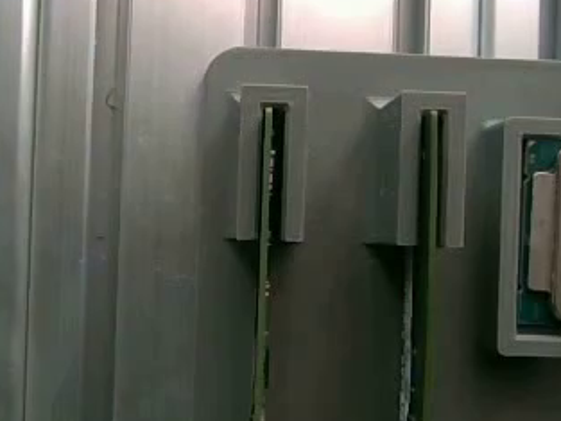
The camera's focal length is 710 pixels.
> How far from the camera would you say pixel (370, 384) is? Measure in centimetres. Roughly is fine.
about 18 centimetres
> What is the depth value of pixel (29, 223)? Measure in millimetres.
about 183 millimetres
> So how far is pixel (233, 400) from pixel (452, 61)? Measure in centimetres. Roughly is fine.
about 11 centimetres
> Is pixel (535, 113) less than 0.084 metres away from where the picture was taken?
nope
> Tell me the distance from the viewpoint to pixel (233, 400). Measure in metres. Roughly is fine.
about 0.18 metres
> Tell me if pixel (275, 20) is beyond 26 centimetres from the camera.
nope
